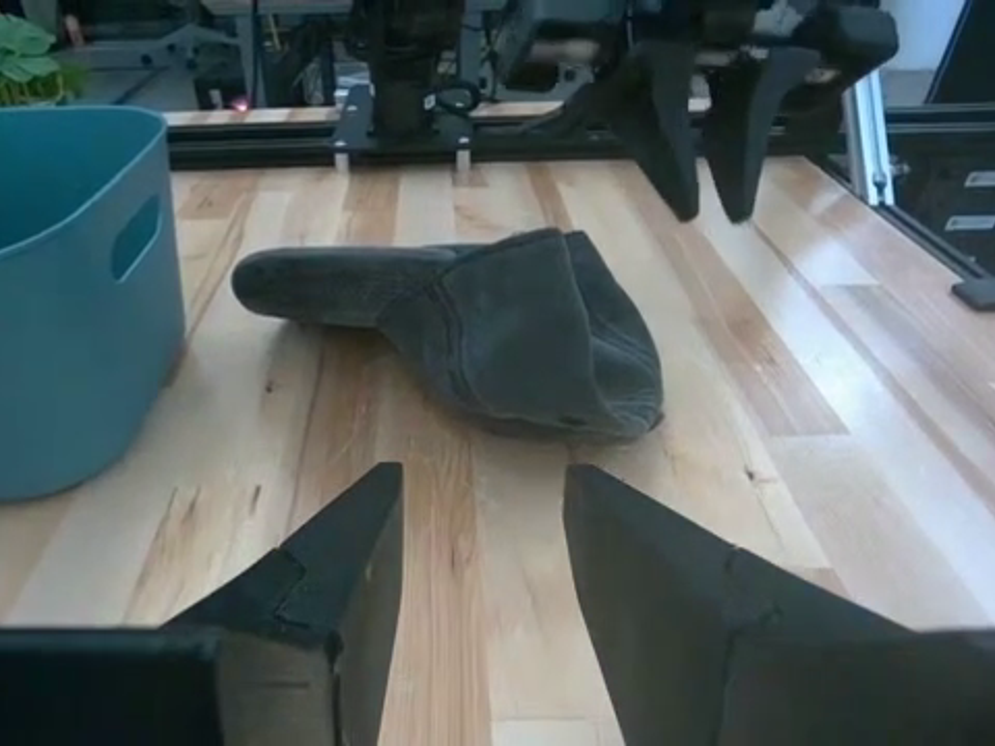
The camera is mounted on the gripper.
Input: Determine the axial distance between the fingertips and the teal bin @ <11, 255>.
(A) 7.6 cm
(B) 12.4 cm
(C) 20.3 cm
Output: (B) 12.4 cm
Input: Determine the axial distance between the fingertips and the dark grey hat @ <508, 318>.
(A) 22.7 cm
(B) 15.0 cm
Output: (B) 15.0 cm
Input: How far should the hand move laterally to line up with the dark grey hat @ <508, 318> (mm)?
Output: Right: 20 mm
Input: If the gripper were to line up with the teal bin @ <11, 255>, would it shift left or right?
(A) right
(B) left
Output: (B) left
